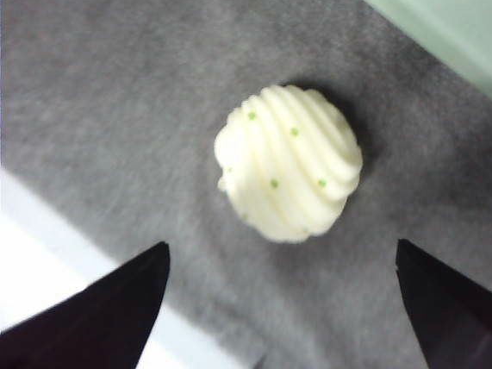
**Planning a pinch grasp: is the pleated bun narrower than the 70 millimetres finger gap? True or false?**
True

**Looking at this photo, what's the depth of the grey tabletop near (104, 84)?**
About 168 millimetres

**From the camera, how far is the pleated bun?**
About 132 millimetres

